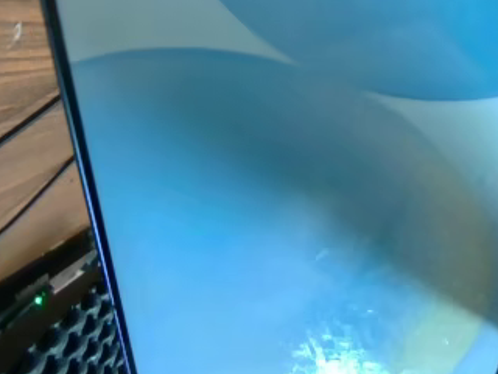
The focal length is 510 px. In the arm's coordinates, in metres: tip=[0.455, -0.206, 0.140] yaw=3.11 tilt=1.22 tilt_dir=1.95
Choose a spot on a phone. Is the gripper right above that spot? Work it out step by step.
Phone: at (336, 72)
Where the gripper would land: (299, 296)
Gap right in the picture ≈ 0.031 m
Gap up in the picture ≈ 0.031 m
Picture right, in the arm's axes = (cos(yaw), sin(yaw)) = (cos(3.11), sin(3.11)) = (-1.000, 0.032)
Picture up, in the arm's axes = (-sin(yaw), cos(yaw)) = (-0.032, -1.000)
Move = gap right · picture right + gap up · picture up = 0.031 · (-1.000, 0.032) + 0.031 · (-0.032, -1.000) = (-0.032, -0.030) m
Goal = tip + move = (0.455, -0.206) + (-0.032, -0.030) = (0.423, -0.236) m
Length of the move = √((-0.032)² + (-0.030)²) = 0.044 m
Lined up (within 0.02 m)? 0.044 ≥ 0.02, so no
